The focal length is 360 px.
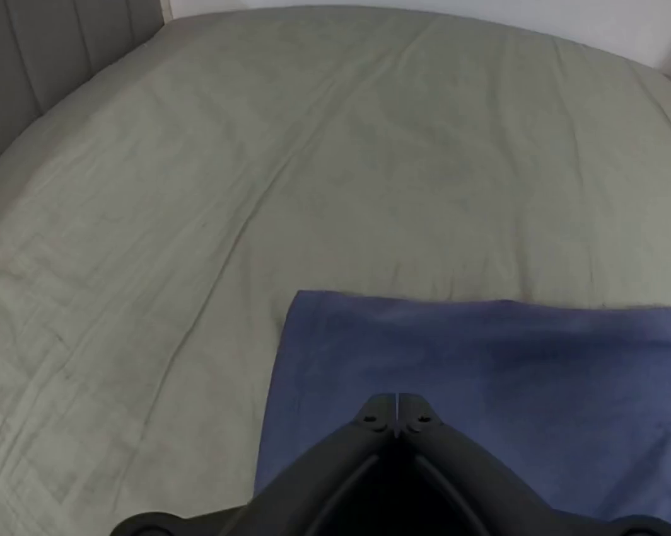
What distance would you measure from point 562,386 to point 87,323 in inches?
12.49

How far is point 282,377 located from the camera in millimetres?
198

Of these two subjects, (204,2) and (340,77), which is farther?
(204,2)

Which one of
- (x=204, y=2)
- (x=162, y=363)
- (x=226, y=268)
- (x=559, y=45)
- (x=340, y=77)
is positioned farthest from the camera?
(x=204, y=2)

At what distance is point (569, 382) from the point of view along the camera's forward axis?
0.569 ft

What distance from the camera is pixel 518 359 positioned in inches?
7.31

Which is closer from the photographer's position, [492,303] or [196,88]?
[492,303]

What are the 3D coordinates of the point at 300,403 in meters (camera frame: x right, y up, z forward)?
(-0.021, -0.074, 0.189)

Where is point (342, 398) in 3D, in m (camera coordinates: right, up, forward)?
(0.002, -0.071, 0.189)

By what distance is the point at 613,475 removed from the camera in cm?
13.7

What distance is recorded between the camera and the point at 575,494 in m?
0.135

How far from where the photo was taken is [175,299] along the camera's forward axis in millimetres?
234

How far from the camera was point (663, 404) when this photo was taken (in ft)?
0.501

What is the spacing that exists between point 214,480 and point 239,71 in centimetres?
49.8

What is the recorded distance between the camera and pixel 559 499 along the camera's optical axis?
13.4cm

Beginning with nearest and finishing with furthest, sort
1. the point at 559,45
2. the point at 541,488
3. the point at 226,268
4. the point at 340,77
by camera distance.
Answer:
the point at 541,488
the point at 226,268
the point at 340,77
the point at 559,45

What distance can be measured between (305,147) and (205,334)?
198 mm

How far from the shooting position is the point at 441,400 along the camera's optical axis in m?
0.176

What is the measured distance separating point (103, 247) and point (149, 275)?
0.066 m

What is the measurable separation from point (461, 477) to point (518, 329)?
0.159m

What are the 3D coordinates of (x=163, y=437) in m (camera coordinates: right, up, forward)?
(-0.101, -0.096, 0.179)

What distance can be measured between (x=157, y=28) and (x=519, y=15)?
926mm
